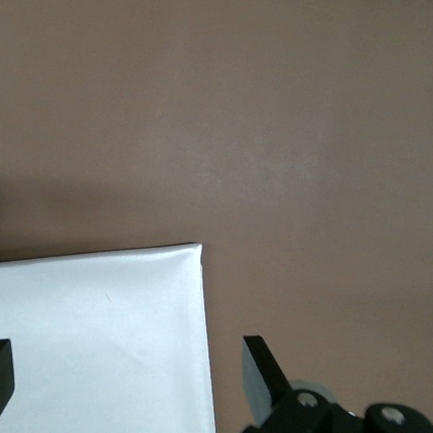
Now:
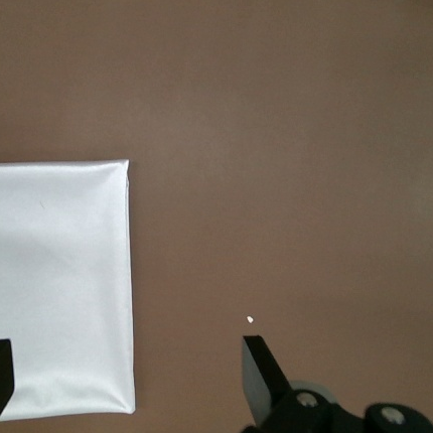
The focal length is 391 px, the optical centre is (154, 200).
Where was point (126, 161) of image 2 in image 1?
[199, 246]
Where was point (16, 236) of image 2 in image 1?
[83, 333]
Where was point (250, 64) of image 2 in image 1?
[332, 124]
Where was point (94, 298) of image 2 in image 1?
[170, 397]
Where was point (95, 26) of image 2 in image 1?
[155, 99]
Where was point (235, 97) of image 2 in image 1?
[317, 162]
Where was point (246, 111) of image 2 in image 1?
[330, 176]
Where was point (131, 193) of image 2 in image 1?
[205, 279]
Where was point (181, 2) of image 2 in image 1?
[249, 63]
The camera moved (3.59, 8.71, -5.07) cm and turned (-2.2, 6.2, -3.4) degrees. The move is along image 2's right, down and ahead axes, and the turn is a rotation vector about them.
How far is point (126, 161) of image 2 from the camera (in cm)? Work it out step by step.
Same point in image 1: (199, 246)
Lens distortion: small
With the camera's turn undone = (199, 246) rotated by (2.2, -6.2, 3.4) degrees = (154, 232)
Disparity in y = 232 - 161 = 71 px
Pixels from centre = 232 - 200 = 32 px
Depth = (focal length * move down - pixels from centre * move ahead) / disparity = (391 * 8.71 - 32 * (-5.07)) / 71 = (3405.61 - (-162.24)) / 71 = 3567.85 / 71 = 50.3 cm
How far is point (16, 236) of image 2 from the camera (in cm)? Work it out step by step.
Same point in image 1: (83, 333)
Lens distortion: small
With the camera's turn undone = (83, 333) rotated by (2.2, -6.2, 3.4) degrees = (32, 314)
Disparity in y = 314 - 236 = 78 px
Pixels from centre = 314 - 200 = 114 px
Depth = (focal length * move down - pixels from centre * move ahead) / disparity = (391 * 8.71 - 114 * (-5.07)) / 78 = (3405.61 - (-577.98)) / 78 = 3983.59 / 78 = 51.1 cm
